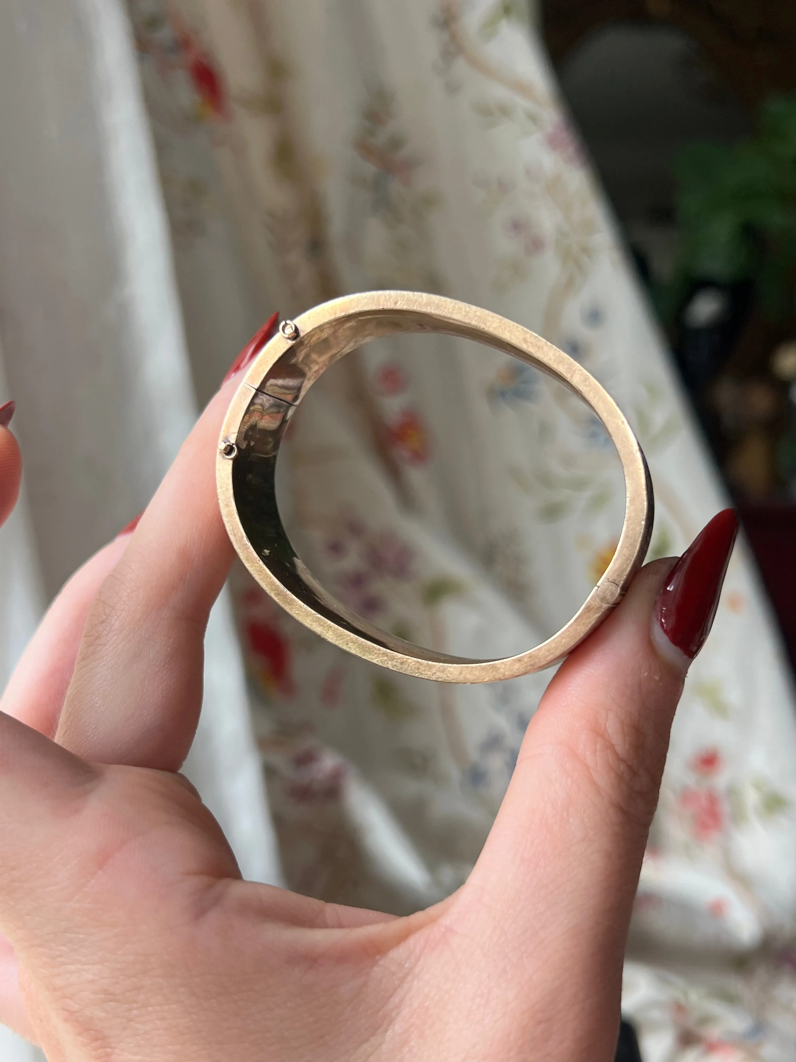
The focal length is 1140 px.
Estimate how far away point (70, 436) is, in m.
0.225
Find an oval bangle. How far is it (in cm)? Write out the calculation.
Pixel: (274, 415)
Endpoints: (236, 396), (627, 584)
Span in pixels = √((627 − 236)² + (584 − 396)²) = 434 px
True span ≈ 6.1 cm
Depth = focal length × true span ÷ span in pixels = 1140 × 6.1 ÷ 434 = 16.0 cm
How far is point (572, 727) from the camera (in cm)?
15.0
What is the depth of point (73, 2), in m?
0.214
